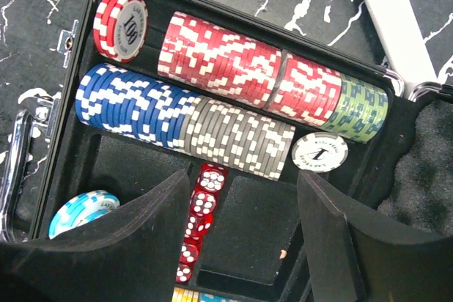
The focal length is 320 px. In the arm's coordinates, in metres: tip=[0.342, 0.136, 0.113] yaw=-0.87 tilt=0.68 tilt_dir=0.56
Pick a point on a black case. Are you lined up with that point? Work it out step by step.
Black case: at (97, 160)
Spot straight below the gripper: (235, 150)
Offset right in the image ≈ -0.095 m
Offset up in the image ≈ -0.014 m
Image right, in the arm's axes = (cos(yaw), sin(yaw)) = (cos(-0.87), sin(-0.87)) = (0.645, -0.764)
Image up, in the arm's axes = (-sin(yaw), cos(yaw)) = (0.764, 0.645)
Move = offset right × image right + offset up × image up = -0.095 × (0.645, -0.764) + (-0.014) × (0.764, 0.645) = (-0.072, 0.064) m
Goal = tip + move = (0.342, 0.136) + (-0.072, 0.064) = (0.270, 0.200) m
Length of the move = √((-0.072)² + 0.064²) = 0.096 m
Lined up (within 0.02 m)? 0.096 ≥ 0.02, so no
